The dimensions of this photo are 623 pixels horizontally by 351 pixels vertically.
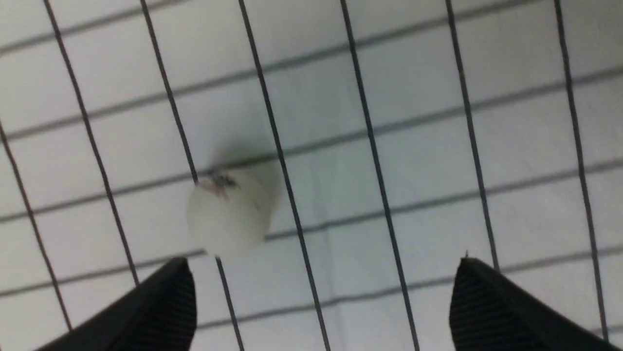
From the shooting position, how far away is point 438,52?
214mm

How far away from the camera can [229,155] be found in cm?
23.1

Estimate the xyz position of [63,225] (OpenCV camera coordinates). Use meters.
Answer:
(-0.139, 0.025, 0.246)

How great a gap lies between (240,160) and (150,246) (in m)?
0.071

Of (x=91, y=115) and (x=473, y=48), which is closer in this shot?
(x=473, y=48)

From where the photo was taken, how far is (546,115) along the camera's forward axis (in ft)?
0.705

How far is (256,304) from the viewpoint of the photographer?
9.62 inches

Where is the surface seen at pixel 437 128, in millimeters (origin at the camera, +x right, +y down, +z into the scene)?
(62, -26, 220)

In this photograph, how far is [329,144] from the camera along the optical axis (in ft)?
0.740

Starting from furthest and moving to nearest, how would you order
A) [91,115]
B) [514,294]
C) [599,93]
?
[91,115] → [599,93] → [514,294]

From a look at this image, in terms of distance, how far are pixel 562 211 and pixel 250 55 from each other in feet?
0.574

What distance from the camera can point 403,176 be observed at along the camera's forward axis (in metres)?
0.225

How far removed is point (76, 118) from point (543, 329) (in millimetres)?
235

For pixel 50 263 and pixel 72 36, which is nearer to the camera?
pixel 72 36

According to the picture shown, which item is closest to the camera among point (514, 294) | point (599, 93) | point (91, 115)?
point (514, 294)

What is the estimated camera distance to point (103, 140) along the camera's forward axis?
23.5cm

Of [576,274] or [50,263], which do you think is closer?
[576,274]

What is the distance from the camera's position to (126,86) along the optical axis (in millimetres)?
229

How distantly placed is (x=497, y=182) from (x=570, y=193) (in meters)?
0.036

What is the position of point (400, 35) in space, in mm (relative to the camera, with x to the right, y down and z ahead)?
(42, -70, 214)

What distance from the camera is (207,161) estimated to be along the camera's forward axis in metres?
0.232

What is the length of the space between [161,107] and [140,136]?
0.020 metres

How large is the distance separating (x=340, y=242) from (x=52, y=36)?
0.183m
